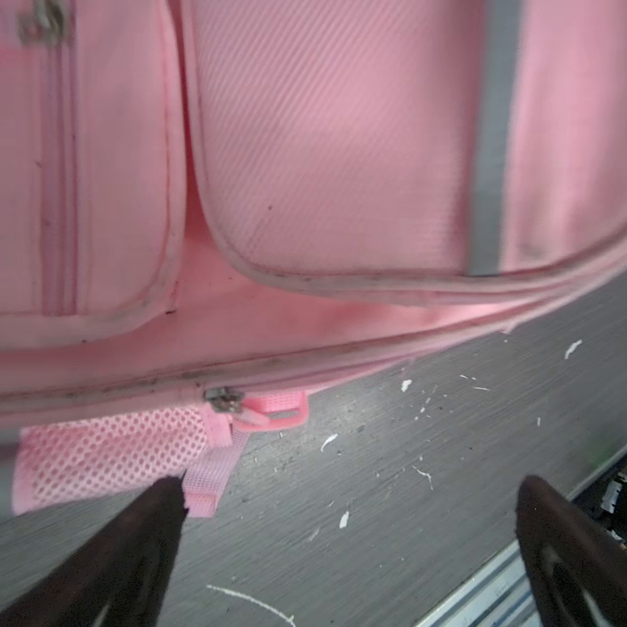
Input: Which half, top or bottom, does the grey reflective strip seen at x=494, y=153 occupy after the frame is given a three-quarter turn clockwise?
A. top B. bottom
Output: A.
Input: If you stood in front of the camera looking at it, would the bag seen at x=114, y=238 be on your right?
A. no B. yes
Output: B.
